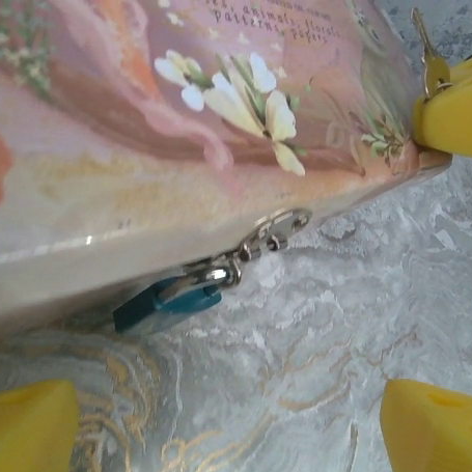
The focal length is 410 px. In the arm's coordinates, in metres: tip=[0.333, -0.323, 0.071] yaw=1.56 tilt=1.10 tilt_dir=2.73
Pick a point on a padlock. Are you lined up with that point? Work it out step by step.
Padlock: pixel (168, 302)
Spot straight below the gripper: (126, 424)
Gap right in the picture ≈ -0.008 m, after correcting for the viewing angle (in raw pixels, the point is right of the landing spot)
Gap up in the picture ≈ 0.028 m
Picture right, in the arm's axes = (cos(yaw), sin(yaw)) = (cos(1.56), sin(1.56)) = (0.011, 1.000)
Picture up, in the arm's axes = (-sin(yaw), cos(yaw)) = (-1.000, 0.011)
Move = gap right · picture right + gap up · picture up = -0.008 · (0.011, 1.000) + 0.028 · (-1.000, 0.011) = (-0.028, -0.008) m
Target = tip + move = (0.333, -0.323) + (-0.028, -0.008) = (0.305, -0.331) m
Distance to move = √((-0.028)² + (-0.008)²) = 0.029 m
Lined up (within 0.02 m)? 0.029 ≥ 0.02, so no
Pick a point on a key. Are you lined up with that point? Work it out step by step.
Key: pixel (428, 49)
Spot straight below the gripper: (126, 424)
Gap right in the picture ≈ 0.041 m
Gap up in the picture ≈ 0.104 m
Picture right, in the arm's axes = (cos(yaw), sin(yaw)) = (cos(1.56), sin(1.56)) = (0.011, 1.000)
Picture up, in the arm's axes = (-sin(yaw), cos(yaw)) = (-1.000, 0.011)
Move = gap right · picture right + gap up · picture up = 0.041 · (0.011, 1.000) + 0.104 · (-1.000, 0.011) = (-0.104, 0.042) m
Target = tip + move = (0.333, -0.323) + (-0.104, 0.042) = (0.229, -0.281) m
Distance to move = √((-0.104)² + 0.042²) = 0.112 m
Lined up (within 0.02 m)? 0.112 ≥ 0.02, so no
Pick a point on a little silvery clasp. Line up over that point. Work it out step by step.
Little silvery clasp: pixel (272, 232)
Spot straight below the gripper: (126, 424)
Gap right in the picture ≈ 0.000 m
Gap up in the picture ≈ 0.036 m
Picture right, in the arm's axes = (cos(yaw), sin(yaw)) = (cos(1.56), sin(1.56)) = (0.011, 1.000)
Picture up, in the arm's axes = (-sin(yaw), cos(yaw)) = (-1.000, 0.011)
Move = gap right · picture right + gap up · picture up = 0.000 · (0.011, 1.000) + 0.036 · (-1.000, 0.011) = (-0.036, 0.000) m
Target = tip + move = (0.333, -0.323) + (-0.036, 0.000) = (0.297, -0.323) m
Distance to move = √((-0.036)² + 0.000²) = 0.036 m
Lined up before the move (within 0.02 m)? 0.036 ≥ 0.02, so no
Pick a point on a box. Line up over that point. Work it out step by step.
Box: pixel (93, 155)
Spot straight below the gripper: (126, 424)
Gap right in the picture ≈ -0.048 m
Gap up in the picture ≈ 0.024 m
Picture right, in the arm's axes = (cos(yaw), sin(yaw)) = (cos(1.56), sin(1.56)) = (0.011, 1.000)
Picture up, in the arm's axes = (-sin(yaw), cos(yaw)) = (-1.000, 0.011)
Move = gap right · picture right + gap up · picture up = -0.048 · (0.011, 1.000) + 0.024 · (-1.000, 0.011) = (-0.025, -0.048) m
Target = tip + move = (0.333, -0.323) + (-0.025, -0.048) = (0.308, -0.371) m
Distance to move = √((-0.025)² + (-0.048)²) = 0.054 m
Lined up before the move (within 0.02 m)? 0.054 ≥ 0.02, so no
